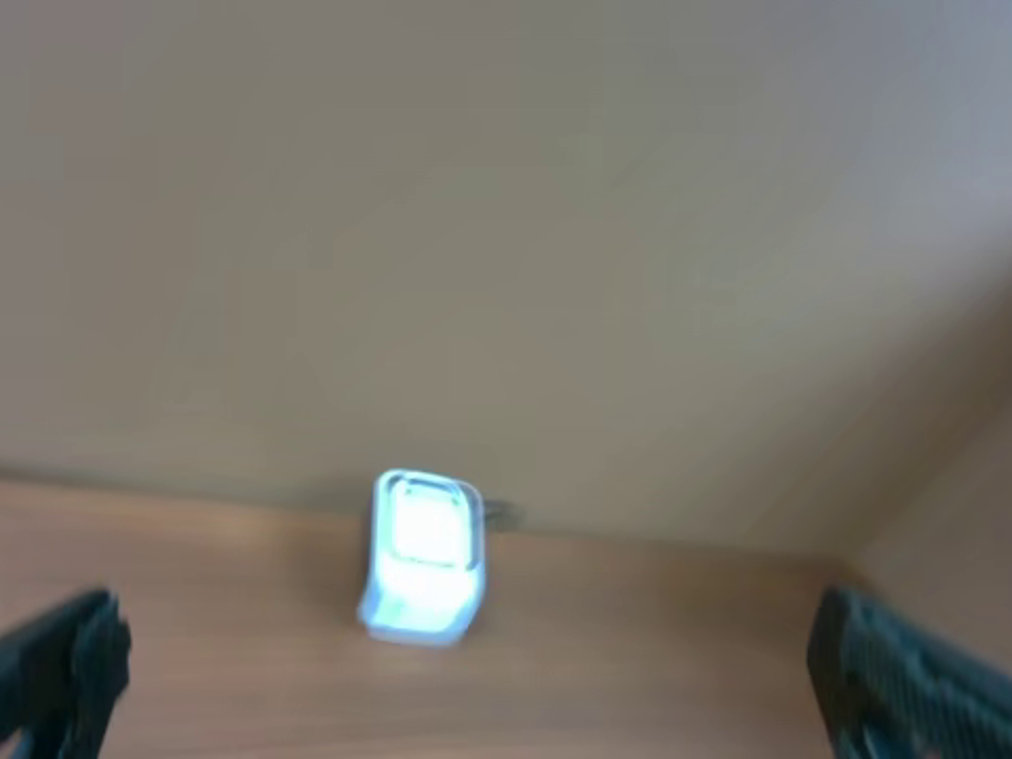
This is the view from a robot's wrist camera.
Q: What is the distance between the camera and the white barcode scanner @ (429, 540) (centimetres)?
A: 60.7 centimetres
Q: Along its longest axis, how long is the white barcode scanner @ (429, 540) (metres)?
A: 0.152 metres
